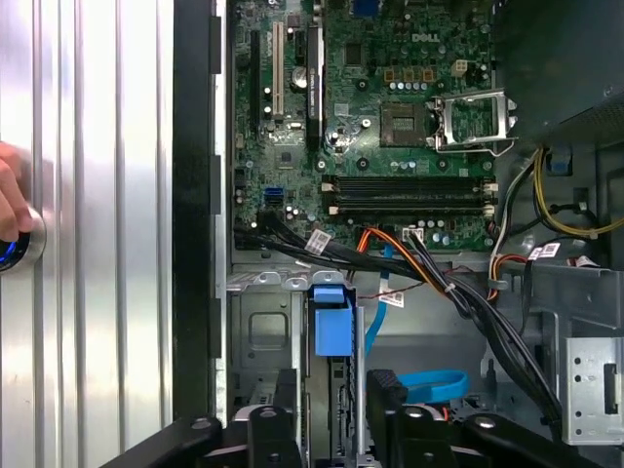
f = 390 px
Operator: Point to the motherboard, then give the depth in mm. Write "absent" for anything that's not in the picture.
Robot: (390, 126), 361 mm
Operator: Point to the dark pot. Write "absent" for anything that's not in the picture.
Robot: absent
